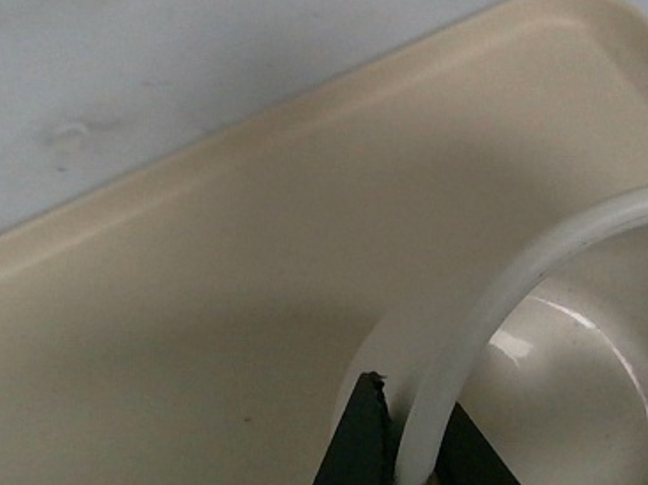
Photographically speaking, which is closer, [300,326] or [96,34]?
[300,326]

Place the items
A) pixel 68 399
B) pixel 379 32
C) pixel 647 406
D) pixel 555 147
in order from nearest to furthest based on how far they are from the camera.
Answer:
pixel 647 406, pixel 68 399, pixel 555 147, pixel 379 32

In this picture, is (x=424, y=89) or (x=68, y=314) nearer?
(x=68, y=314)

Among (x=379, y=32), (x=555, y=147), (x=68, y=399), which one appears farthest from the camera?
(x=379, y=32)

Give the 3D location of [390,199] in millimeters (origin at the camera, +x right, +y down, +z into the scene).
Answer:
(22, -14, 233)

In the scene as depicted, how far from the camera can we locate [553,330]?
159 mm

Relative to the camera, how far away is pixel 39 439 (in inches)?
8.19

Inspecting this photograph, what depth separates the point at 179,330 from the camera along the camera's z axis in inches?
8.60

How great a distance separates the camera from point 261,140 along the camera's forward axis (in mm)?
241

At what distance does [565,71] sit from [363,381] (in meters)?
0.189

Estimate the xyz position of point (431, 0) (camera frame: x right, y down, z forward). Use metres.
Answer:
(0.040, -0.091, 0.265)

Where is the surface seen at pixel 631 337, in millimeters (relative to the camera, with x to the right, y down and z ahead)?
(67, 20, 153)

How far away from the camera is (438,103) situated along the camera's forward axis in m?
0.246

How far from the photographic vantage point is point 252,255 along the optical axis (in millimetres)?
227

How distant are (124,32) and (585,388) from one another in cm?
20.5

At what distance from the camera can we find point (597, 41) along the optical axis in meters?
0.253

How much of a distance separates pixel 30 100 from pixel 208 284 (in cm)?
10.0

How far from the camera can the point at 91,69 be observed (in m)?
0.259

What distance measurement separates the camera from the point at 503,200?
0.758ft

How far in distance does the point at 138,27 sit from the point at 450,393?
22.7 centimetres

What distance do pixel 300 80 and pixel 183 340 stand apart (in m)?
0.101

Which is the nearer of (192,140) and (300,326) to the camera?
(300,326)

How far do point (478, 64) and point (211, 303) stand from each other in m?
0.126
